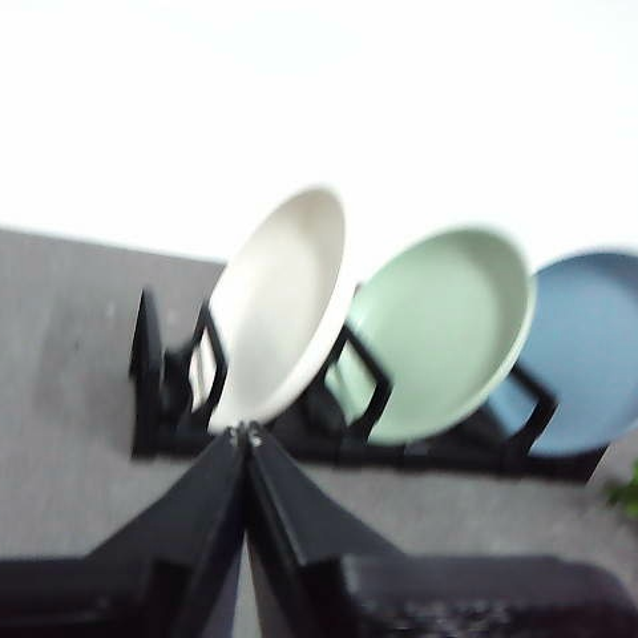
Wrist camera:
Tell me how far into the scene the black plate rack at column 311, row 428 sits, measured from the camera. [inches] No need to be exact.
19 in or so.
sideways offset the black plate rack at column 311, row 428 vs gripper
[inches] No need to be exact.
I'd say 2 in right.
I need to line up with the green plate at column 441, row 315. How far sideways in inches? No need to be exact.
From here, 7 in right.
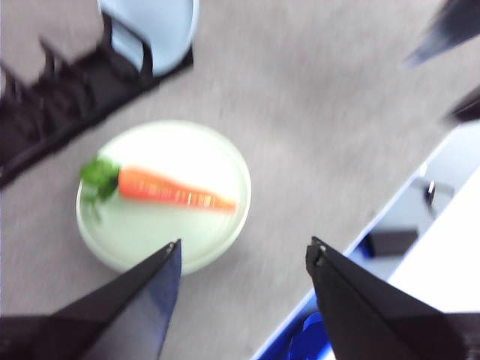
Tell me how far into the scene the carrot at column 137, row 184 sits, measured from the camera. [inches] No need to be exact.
15 in or so.
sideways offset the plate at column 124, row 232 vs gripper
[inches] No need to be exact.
I'd say 6 in left.
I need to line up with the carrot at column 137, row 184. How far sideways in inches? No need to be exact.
From here, 5 in left.
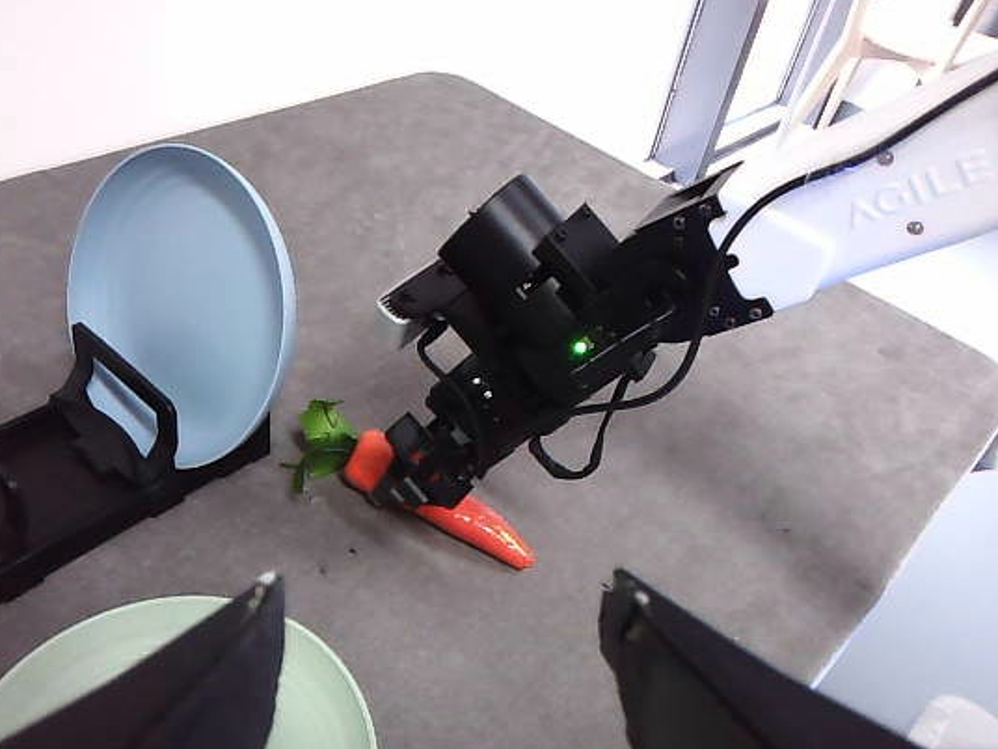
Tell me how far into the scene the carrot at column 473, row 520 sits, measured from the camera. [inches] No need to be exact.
21 in or so.
